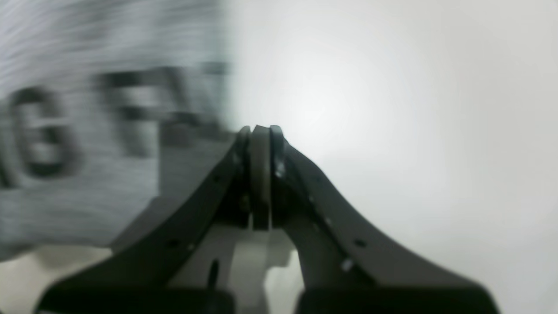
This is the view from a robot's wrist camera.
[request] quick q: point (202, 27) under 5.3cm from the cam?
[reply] nope
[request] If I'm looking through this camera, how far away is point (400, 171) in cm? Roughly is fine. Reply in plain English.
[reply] Somewhere near 15cm.
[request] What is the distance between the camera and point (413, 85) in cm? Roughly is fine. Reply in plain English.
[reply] 14cm or so.
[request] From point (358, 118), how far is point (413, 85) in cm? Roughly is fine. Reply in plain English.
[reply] Somewhere around 4cm.
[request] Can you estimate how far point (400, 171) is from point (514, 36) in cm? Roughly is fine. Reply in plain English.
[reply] Somewhere around 10cm.
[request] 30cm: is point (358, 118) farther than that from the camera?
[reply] nope
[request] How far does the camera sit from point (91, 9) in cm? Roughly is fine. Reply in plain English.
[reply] Its depth is about 13cm.
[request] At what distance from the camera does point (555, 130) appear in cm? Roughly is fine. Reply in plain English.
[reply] 15cm or so.
